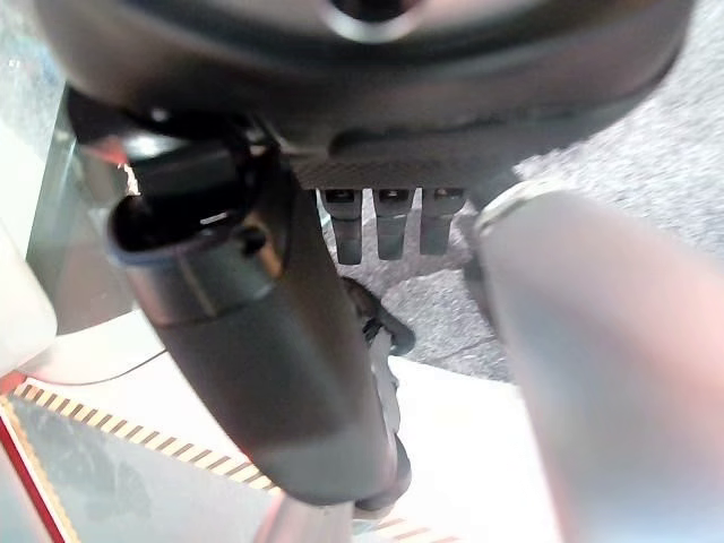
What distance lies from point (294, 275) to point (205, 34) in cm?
3.9

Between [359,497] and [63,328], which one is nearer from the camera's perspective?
[359,497]

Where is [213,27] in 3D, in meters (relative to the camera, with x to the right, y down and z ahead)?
(-0.018, -0.031, 0.043)

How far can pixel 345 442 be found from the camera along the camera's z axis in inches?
3.68

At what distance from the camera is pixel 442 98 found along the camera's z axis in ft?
0.163

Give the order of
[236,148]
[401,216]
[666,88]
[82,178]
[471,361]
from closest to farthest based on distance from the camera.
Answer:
[236,148]
[401,216]
[82,178]
[666,88]
[471,361]

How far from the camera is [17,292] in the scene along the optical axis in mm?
344

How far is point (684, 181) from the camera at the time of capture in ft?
1.533

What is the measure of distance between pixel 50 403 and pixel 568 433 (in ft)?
5.070

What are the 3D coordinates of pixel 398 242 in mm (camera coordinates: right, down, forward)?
(18, -17, 155)

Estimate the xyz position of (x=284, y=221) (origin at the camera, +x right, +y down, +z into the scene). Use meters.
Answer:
(-0.014, -0.012, 0.066)

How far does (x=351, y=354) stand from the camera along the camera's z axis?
8.8 cm

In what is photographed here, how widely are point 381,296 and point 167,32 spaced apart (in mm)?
606

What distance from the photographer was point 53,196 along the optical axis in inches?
12.92

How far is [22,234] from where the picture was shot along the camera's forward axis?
352 millimetres

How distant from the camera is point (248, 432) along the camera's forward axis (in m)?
0.080

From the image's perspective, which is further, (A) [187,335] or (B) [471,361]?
(B) [471,361]

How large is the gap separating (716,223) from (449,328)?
1.311ft

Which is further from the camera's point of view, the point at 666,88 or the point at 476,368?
the point at 476,368

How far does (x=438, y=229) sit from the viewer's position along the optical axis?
133 mm

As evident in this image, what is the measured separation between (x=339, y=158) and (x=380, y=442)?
0.087m

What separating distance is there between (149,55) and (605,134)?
0.600 meters

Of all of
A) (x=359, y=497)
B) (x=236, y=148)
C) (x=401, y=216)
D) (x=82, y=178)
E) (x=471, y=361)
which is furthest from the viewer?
(x=471, y=361)
